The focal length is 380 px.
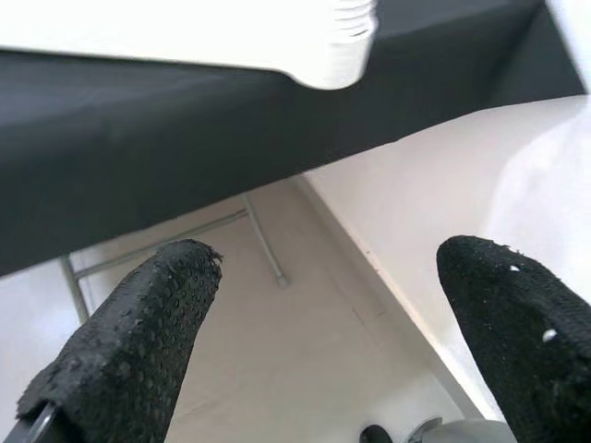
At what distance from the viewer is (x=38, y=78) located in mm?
258

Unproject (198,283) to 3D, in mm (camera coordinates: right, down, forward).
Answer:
(-23, 14, 88)

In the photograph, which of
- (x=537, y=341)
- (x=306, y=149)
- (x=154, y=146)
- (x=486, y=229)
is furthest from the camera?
(x=486, y=229)

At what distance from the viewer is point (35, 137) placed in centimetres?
24.3

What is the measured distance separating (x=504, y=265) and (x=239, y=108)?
0.829 feet

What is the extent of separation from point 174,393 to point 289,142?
0.295 meters

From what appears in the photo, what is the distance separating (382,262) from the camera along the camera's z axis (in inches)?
36.45

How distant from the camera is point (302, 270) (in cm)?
88.8

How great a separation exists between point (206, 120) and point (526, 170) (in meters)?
0.421

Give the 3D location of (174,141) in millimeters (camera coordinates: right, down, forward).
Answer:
(-95, -62, 289)

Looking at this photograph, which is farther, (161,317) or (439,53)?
(439,53)

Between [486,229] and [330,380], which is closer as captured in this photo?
[486,229]

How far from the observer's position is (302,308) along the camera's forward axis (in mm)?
856

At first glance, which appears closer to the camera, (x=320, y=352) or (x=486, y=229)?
(x=486, y=229)

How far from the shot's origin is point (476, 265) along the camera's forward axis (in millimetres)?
85

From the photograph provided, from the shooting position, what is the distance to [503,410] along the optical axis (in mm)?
76

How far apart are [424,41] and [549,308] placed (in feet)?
1.091

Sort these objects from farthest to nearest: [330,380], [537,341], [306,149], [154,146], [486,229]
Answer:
[330,380]
[486,229]
[306,149]
[154,146]
[537,341]

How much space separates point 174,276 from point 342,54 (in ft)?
0.722

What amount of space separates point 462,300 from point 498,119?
485 mm

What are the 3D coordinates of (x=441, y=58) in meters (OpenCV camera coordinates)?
(0.140, -0.159, 0.364)

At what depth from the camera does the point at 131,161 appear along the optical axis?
285 mm

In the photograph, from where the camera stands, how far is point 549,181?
0.469 meters
